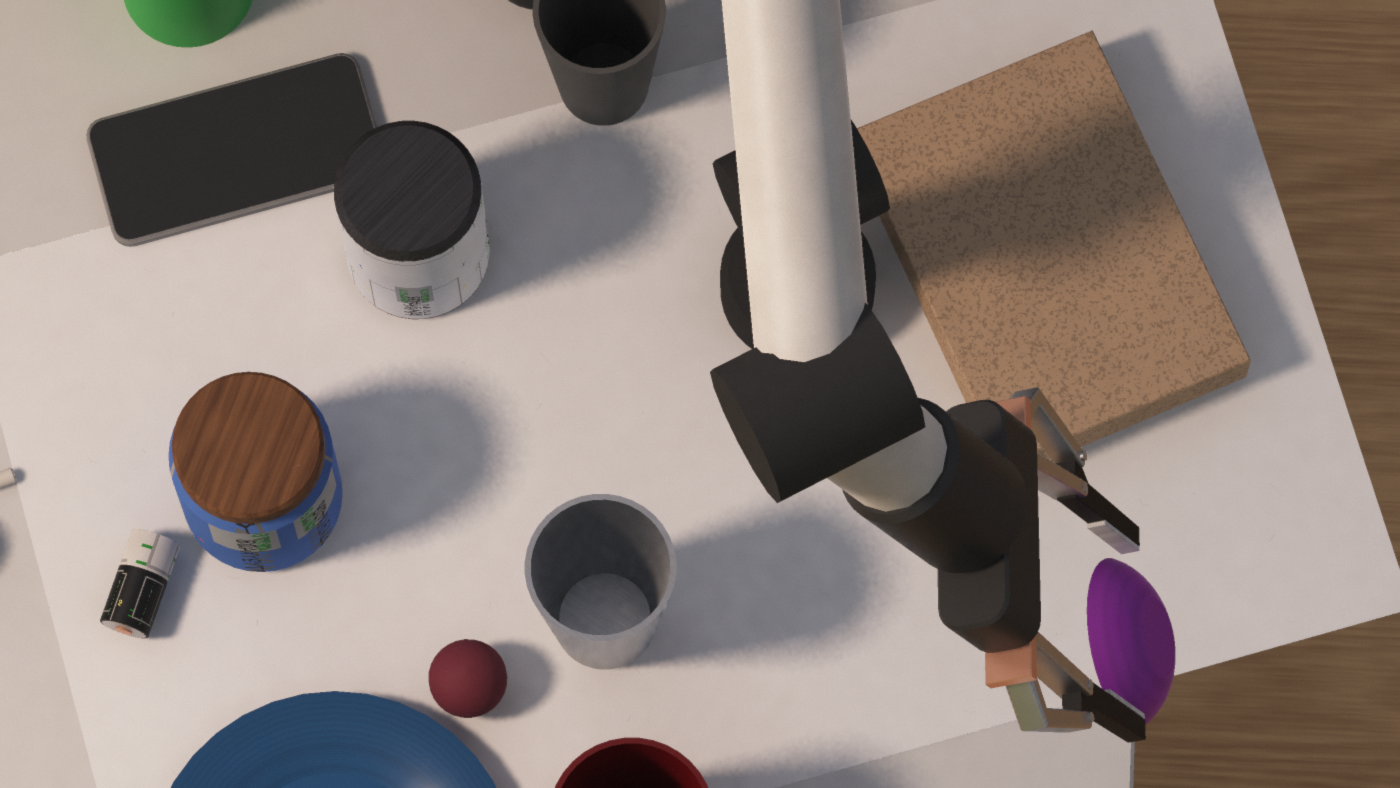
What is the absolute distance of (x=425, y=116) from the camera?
3.13 m

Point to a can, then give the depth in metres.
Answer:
(412,219), 2.995 metres

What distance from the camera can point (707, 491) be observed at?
3070mm

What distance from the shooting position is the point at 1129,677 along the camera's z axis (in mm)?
2640

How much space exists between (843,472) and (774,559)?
0.64 metres

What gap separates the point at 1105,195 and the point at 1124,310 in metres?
0.06

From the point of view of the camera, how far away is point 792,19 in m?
2.37

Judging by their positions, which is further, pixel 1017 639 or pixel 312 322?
pixel 312 322

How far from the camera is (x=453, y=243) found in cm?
299.5

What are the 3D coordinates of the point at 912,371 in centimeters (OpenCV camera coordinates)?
(10.9, -1.2, 308.7)

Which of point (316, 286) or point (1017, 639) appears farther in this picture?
point (316, 286)

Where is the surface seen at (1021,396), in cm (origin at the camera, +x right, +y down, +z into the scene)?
(13.8, 0.1, 257.4)

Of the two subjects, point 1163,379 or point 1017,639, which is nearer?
point 1017,639

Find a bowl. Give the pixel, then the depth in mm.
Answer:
(1130,636), 2641 mm

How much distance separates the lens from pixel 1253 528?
306.3 cm

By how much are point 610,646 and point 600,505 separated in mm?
70

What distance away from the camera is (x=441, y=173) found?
300.2 centimetres

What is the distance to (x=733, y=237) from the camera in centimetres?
307.3

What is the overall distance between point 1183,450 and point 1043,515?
0.262 feet
